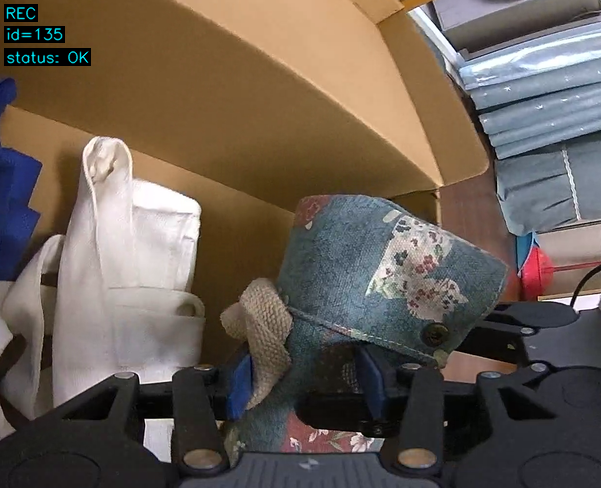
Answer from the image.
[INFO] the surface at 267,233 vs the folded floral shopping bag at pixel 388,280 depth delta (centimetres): 10.9
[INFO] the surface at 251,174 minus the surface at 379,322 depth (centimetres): 8.0
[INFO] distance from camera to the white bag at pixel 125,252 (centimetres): 14.6
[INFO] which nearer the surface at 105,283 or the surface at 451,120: surface at 105,283
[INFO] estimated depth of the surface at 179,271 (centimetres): 16.6
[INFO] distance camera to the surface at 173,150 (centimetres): 19.1
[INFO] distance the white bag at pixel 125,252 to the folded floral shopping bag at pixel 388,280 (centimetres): 11.0
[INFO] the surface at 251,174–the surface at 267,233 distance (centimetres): 4.6
